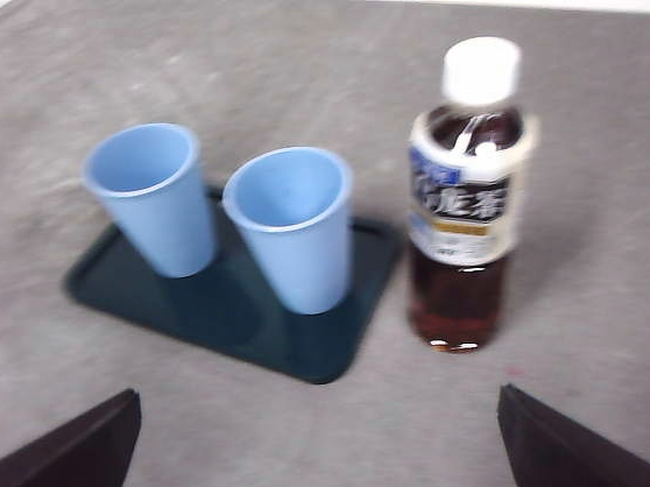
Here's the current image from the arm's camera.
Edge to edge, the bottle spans 58 mm.
